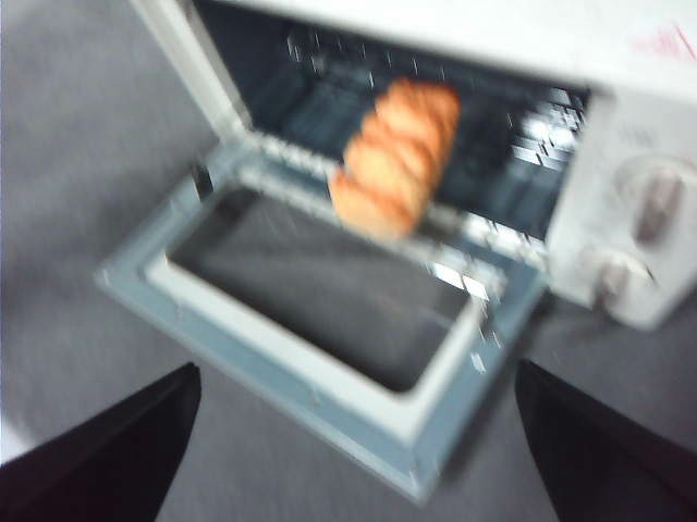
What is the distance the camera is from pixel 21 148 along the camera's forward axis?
1.790 feet

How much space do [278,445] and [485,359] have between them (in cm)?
15.1

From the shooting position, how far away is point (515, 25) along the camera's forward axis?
0.646 feet

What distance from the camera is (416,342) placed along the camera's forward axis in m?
0.356

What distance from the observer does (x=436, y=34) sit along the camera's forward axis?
0.206 meters

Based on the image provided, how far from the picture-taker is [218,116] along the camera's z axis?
0.412 metres

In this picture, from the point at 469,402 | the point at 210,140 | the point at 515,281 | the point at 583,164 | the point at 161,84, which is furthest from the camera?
the point at 161,84

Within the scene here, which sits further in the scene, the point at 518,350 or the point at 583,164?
the point at 518,350

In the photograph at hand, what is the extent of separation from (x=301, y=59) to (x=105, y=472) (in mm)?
406

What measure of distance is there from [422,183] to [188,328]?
0.195 meters

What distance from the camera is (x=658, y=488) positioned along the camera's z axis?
72mm

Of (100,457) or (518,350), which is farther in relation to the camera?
(518,350)

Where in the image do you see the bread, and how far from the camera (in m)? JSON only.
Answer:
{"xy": [394, 157], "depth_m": 0.284}

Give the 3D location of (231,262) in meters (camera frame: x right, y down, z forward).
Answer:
(-0.108, 0.003, 0.420)

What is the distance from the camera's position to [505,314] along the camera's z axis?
1.074ft

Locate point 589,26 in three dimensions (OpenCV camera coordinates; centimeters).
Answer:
(8.9, -8.9, 18.9)

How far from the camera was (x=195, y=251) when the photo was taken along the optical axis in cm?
43.3

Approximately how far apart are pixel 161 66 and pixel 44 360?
0.355 metres
